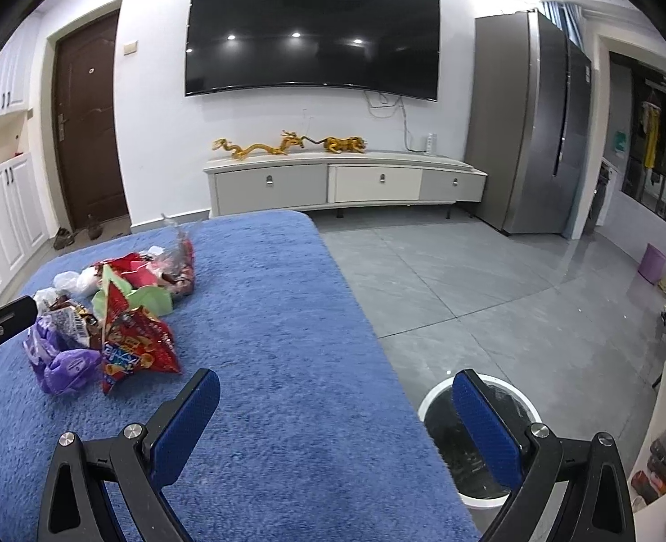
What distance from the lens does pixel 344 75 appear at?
1.302m

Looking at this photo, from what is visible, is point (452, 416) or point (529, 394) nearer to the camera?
point (452, 416)

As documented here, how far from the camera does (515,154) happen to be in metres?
1.401

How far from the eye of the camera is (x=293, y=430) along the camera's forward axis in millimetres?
155

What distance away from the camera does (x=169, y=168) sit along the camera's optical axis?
1326 mm

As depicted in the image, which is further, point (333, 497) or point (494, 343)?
point (494, 343)

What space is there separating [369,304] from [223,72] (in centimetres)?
137.1

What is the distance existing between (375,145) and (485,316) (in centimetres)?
125.4

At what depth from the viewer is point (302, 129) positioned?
1467 mm

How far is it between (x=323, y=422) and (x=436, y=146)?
205.2 cm

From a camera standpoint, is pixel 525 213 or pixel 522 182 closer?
pixel 522 182

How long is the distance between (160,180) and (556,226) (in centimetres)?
292.0

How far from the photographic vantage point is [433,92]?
1469 mm

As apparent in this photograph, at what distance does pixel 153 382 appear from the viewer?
0.174 metres

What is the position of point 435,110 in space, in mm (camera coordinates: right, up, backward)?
(710, 1145, -1615)

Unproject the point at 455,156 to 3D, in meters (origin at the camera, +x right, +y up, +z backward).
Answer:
(0.934, 0.901, -1.857)

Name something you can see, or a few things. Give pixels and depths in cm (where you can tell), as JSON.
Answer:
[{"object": "purple stool", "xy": [652, 261]}, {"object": "white bin", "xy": [452, 441], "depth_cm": 44.8}]

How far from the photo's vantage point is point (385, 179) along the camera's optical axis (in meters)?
1.504
